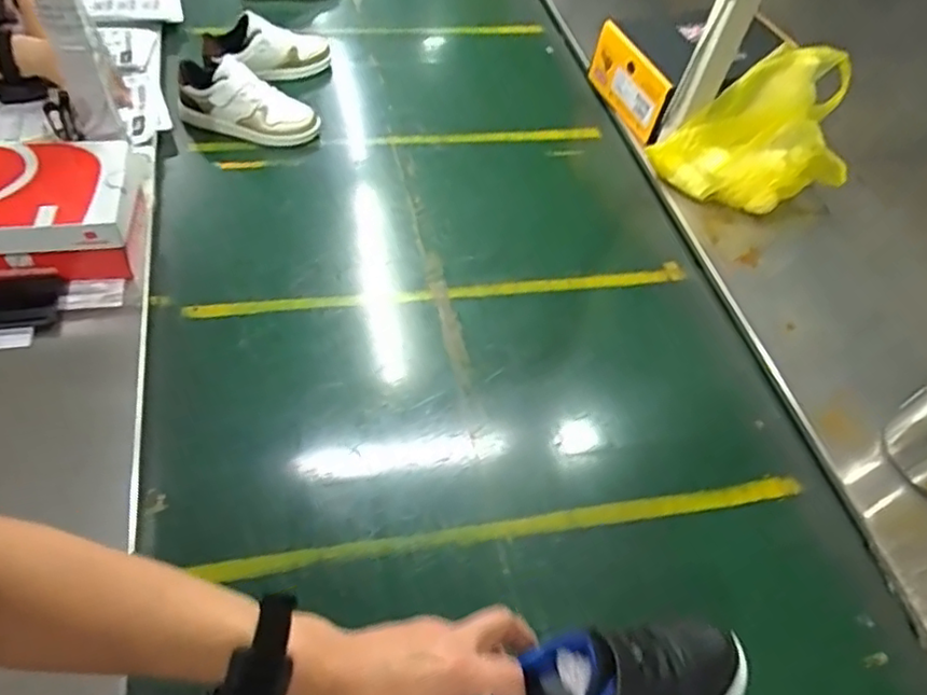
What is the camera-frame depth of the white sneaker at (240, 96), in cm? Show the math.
Edges: (177, 83), (321, 121)
Physical size parallel to the image plane ~ 23.2 cm
Size in the image = sqrt((321 - 177)**2 + (121 - 83)**2) = 149 px
Focal length ~ 670 px
Distance = focal length * physical size / size in the image = 670 * 23.2 / 149 = 104.3 cm
